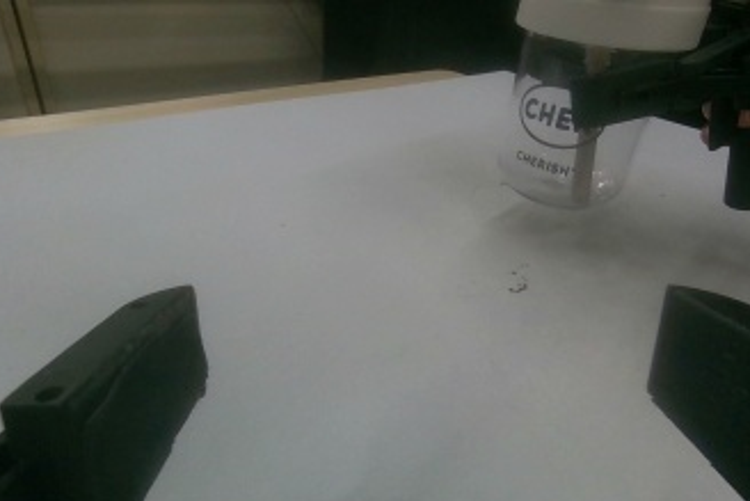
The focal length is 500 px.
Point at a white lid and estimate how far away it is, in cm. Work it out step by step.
Location: (648, 26)
Opposite edges: (520, 25), (705, 25)
Apparent span = 705 - 520 = 185 px
Real span ≈ 7.8 cm
Depth = focal length × real span / apparent span = 500 × 7.8 / 185 = 21.1 cm
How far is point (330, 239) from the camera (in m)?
0.272
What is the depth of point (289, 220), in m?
0.284
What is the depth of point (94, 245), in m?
0.243
